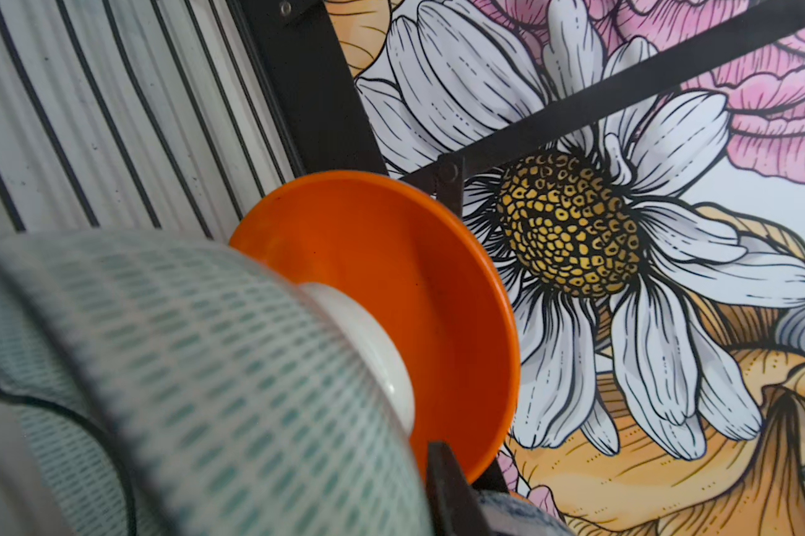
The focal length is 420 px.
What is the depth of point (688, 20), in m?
0.23
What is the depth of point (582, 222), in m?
0.28
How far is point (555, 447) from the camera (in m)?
0.32
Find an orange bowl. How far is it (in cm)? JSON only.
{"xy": [350, 232], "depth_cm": 14.7}
